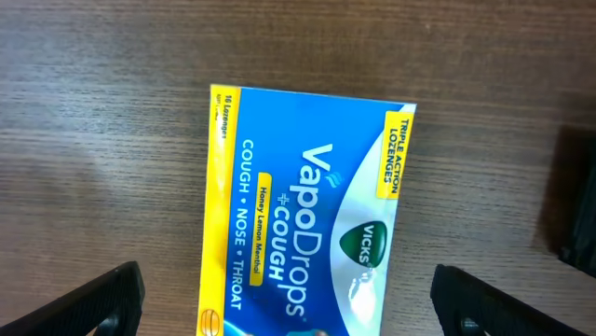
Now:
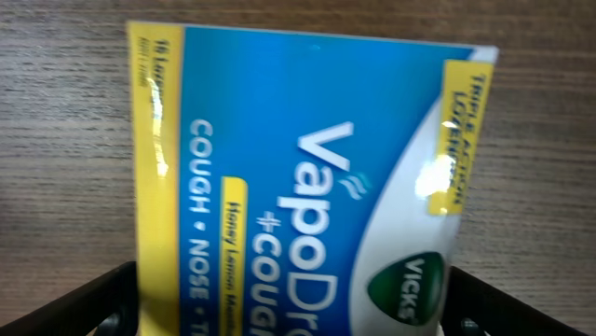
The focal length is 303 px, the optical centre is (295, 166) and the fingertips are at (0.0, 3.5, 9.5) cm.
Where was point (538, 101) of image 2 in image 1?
[462, 133]
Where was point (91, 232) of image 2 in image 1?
[161, 211]
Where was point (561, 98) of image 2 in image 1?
[476, 131]
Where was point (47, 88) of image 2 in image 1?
[143, 115]
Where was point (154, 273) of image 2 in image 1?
[214, 228]
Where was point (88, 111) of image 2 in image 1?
[167, 130]
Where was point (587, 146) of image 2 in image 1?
[496, 163]
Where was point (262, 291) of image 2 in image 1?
[277, 241]
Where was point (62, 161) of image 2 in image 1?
[149, 162]
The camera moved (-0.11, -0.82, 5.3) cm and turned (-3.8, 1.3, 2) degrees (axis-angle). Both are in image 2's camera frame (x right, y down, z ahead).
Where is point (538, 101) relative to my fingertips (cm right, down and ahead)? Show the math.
Match in image 1: (462, 133)
Lens distortion: small
Without the rotation = (462, 133) rotated by (3.8, -1.3, -2) degrees = (453, 107)
Disparity in x = 453 - 538 = -85 px
Pixels from centre = 453 - 295 = 158 px
Depth = (focal length * move right - pixels from centre * move ahead) / disparity = (303 * (-0.11) - 158 * 5.3) / (-85) = (-33.33 - 837.4) / (-85) = -870.73 / (-85) = 10.2 cm
Right of the camera = (x - centre x) * depth / focal length = (538 - 295) * 10.2 / 303 = 8.2 cm
Down from the camera = (y - centre y) * depth / focal length = (101 - 166) * 10.2 / 303 = -2.2 cm
From the fingertips = (right, down, depth) - fingertips = (8.2, -2.2, 10.2) - (0.0, 3.5, 9.5) = (8.2, -5.7, 0.7) cm
Is that point where the fingertips would close? no
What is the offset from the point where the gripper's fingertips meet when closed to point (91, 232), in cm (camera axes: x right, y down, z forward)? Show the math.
Match in image 1: (161, 211)
Lens distortion: small
Without the rotation = (161, 211) rotated by (3.8, -1.3, -2) degrees = (155, 196)
Disparity in x = 155 - 91 = 64 px
Pixels from centre = 155 - 295 = -140 px
Depth = (focal length * move right - pixels from centre * move ahead) / disparity = (303 * (-0.11) - (-140) * 5.3) / 64 = (-33.33 - (-742)) / 64 = 708.67 / 64 = 11.1 cm
Right of the camera = (x - centre x) * depth / focal length = (91 - 295) * 11.1 / 303 = -7.5 cm
Down from the camera = (y - centre y) * depth / focal length = (232 - 166) * 11.1 / 303 = 2.4 cm
From the fingertips = (right, down, depth) - fingertips = (-7.5, 2.4, 11.1) - (0.0, 3.5, 9.5) = (-7.5, -1.1, 1.6) cm
Is that point where the fingertips would close? no
